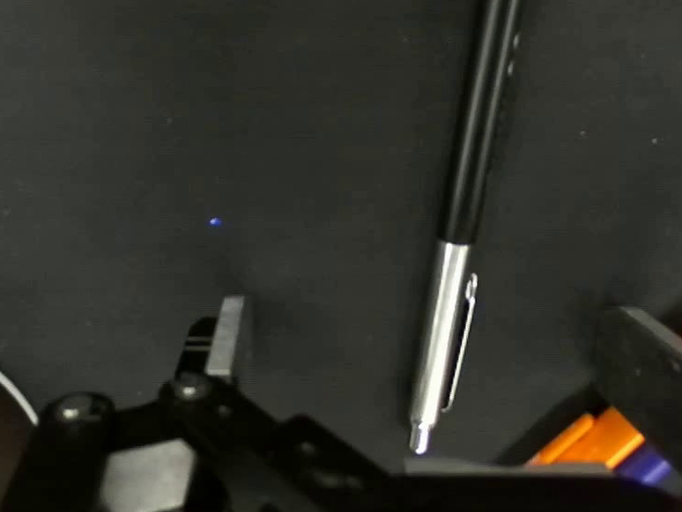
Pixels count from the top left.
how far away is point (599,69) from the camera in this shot 0.135 m
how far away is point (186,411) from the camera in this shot 0.107 m
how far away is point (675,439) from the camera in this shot 0.131 m
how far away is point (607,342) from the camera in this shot 0.155 m
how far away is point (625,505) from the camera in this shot 0.086 m
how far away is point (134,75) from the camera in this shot 0.136 m
